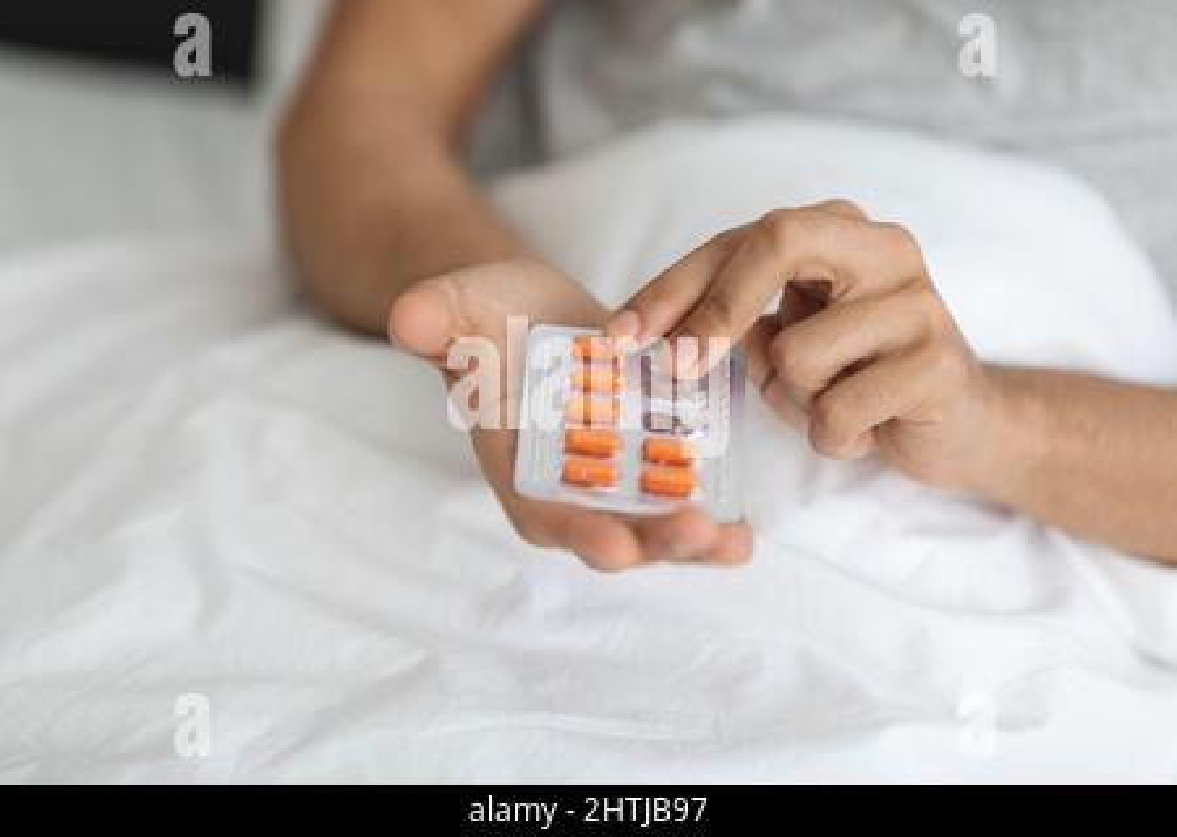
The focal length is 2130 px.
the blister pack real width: 7.5 centimeters
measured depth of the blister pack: 72.1 centimeters
